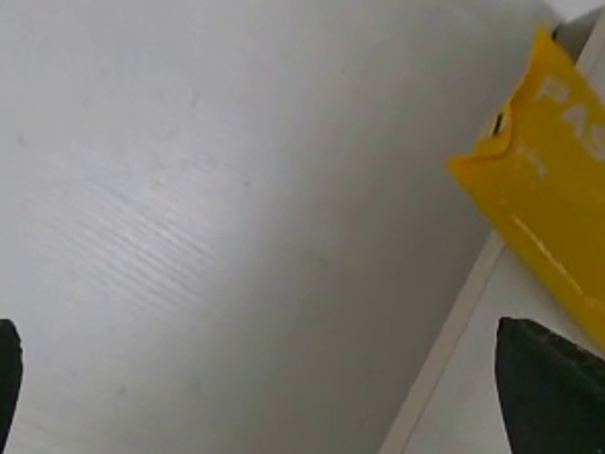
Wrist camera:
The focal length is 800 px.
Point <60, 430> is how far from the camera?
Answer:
Around 33.2 cm.
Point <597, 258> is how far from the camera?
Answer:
Around 36.2 cm.
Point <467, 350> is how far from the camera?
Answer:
Around 35.0 cm.
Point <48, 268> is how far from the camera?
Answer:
Around 33.7 cm.
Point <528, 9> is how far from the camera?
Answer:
Around 48.1 cm.
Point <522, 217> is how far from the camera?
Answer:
Around 35.1 cm.
